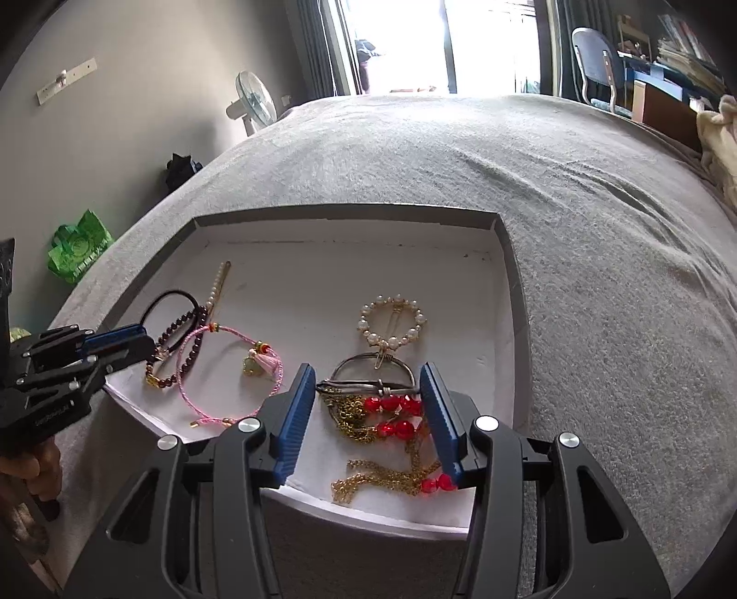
> I need to know which of the metal clip at (369,357) and the point at (209,117) is farther from the camera.
The point at (209,117).
> How far off is the point at (384,210) from whoever took this picture in m?
0.202 m.
> What's the z-distance of the point at (378,297) from the camera in m?
0.180 m.
> At what distance from the camera does the point at (331,243) appear in m?
0.231 m.
